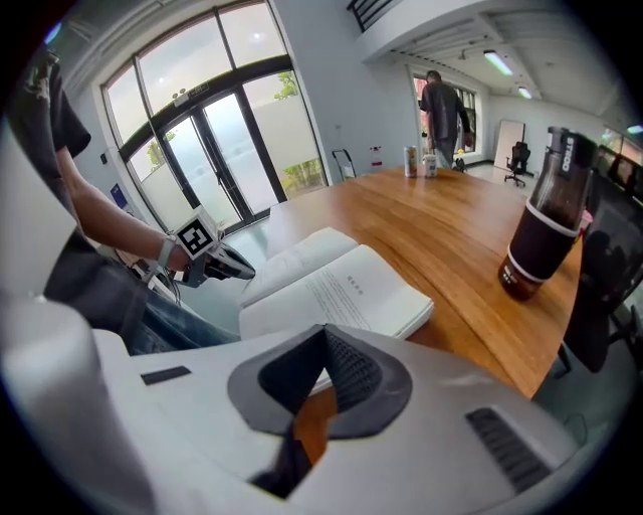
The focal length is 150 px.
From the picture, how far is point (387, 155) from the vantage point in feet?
8.44

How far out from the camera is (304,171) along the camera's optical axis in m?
2.75

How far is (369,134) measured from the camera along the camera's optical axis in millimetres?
2302

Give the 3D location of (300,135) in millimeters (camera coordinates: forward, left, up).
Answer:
(2342, 437, 2154)

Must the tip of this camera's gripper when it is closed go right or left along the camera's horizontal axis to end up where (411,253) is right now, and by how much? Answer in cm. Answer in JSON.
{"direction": "right", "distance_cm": 18.9}

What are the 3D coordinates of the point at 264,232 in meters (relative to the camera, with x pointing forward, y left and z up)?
(2.540, 1.052, 0.362)

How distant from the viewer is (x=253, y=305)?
0.795 feet

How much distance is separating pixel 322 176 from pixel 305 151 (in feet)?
1.93

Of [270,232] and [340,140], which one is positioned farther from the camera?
[340,140]

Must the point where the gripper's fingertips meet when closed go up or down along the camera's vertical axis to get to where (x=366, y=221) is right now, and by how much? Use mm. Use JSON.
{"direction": "up", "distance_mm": 147}

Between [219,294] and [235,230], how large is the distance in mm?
1753

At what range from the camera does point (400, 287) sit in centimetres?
20.4

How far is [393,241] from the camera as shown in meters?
0.34

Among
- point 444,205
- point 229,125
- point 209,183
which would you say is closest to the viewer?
point 444,205

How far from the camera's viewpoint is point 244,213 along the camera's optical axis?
2.82 metres

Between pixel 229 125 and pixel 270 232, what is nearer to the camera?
pixel 270 232

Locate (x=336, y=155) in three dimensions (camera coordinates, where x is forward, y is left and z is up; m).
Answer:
(2.365, -0.194, 1.702)

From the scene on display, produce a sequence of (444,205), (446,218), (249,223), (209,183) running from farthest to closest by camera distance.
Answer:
1. (249,223)
2. (209,183)
3. (444,205)
4. (446,218)

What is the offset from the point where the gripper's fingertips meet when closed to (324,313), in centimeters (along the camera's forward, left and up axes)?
(9.7, -0.6, -3.0)

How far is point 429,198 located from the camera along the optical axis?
1.473 feet

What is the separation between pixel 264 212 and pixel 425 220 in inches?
121.89

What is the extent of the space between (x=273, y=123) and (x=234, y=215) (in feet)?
6.23

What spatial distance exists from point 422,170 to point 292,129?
2613 mm

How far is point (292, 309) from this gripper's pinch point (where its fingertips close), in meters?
0.12

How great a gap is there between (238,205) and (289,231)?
2.83 meters

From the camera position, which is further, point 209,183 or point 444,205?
point 209,183

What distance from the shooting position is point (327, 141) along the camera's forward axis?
2.27m
